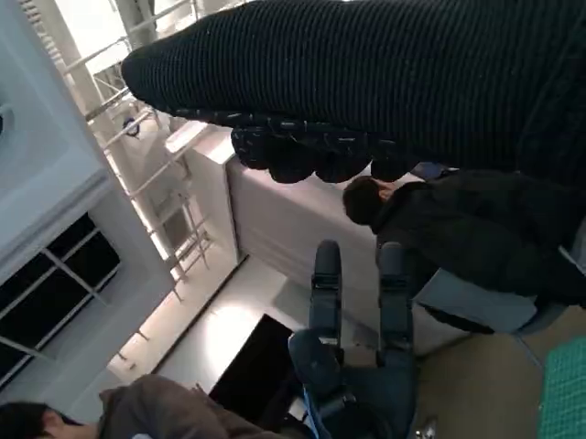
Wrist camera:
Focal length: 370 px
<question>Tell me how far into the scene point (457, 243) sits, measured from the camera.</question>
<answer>1.21 metres</answer>
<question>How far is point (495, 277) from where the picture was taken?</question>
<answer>1.13 metres</answer>
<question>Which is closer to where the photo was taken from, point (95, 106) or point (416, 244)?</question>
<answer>point (416, 244)</answer>
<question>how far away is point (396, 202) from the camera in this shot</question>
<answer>1.44 metres</answer>
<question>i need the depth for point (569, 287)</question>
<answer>1.12 metres</answer>
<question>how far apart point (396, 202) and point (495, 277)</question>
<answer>0.45 metres</answer>
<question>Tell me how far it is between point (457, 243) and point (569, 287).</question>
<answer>0.34 metres</answer>
